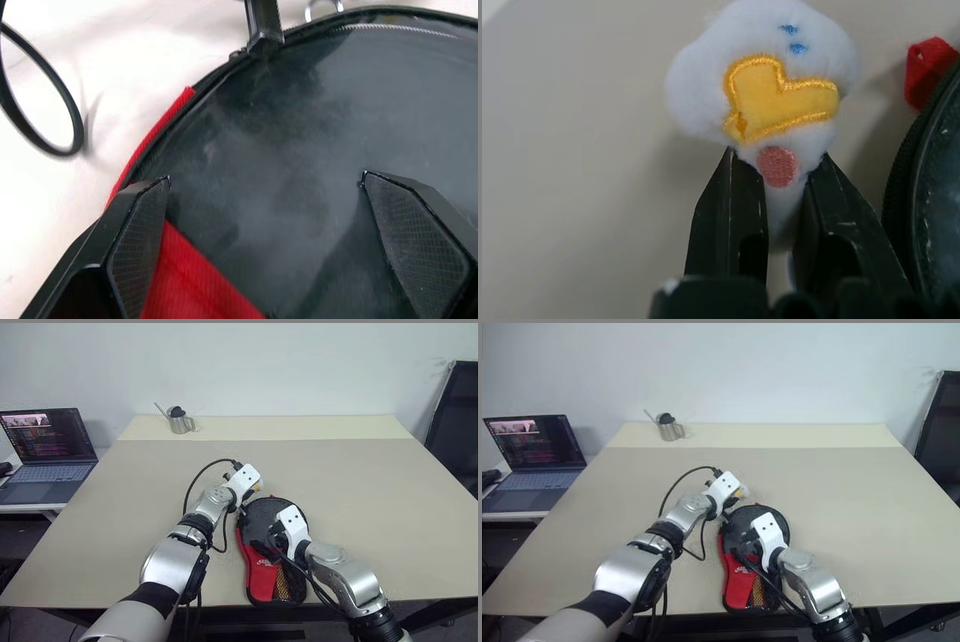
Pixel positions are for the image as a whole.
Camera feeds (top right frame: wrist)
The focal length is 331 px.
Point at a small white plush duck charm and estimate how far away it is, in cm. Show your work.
Location: (759, 67)
Endpoints: (667, 78), (830, 143)
Size in the image = sqrt((830 - 667)**2 + (143 - 78)**2) = 175 px
True size ~ 4.3 cm
Depth = focal length * true size / size in the image = 331 * 4.3 / 175 = 8.1 cm
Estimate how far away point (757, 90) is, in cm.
7.6
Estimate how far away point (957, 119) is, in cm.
9.5
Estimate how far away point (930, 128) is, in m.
0.093
